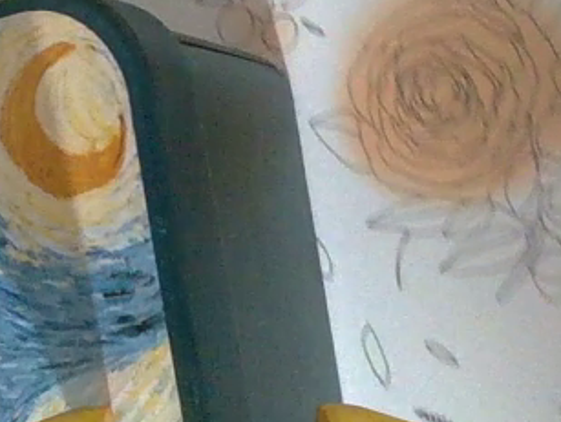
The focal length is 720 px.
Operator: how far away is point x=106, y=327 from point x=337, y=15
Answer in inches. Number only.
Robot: 3.6
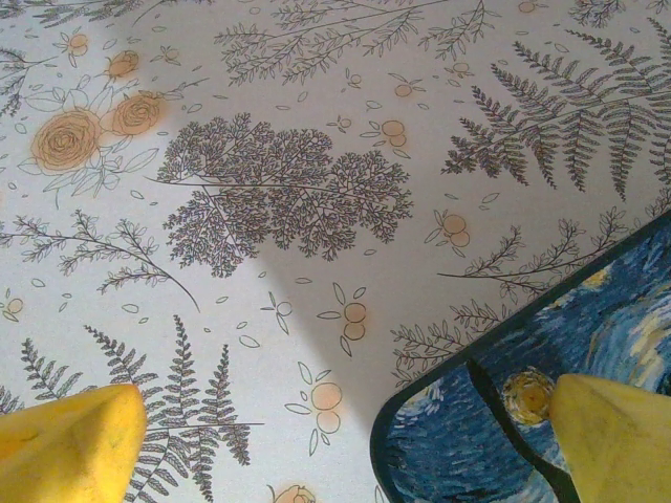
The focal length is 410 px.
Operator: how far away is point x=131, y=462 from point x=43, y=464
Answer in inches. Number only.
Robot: 1.1
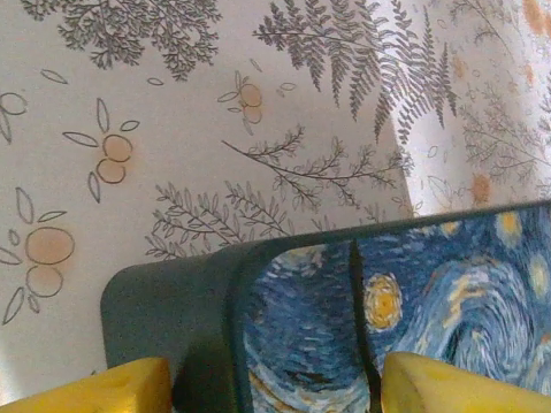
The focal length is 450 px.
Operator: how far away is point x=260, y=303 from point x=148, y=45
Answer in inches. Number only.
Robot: 4.5
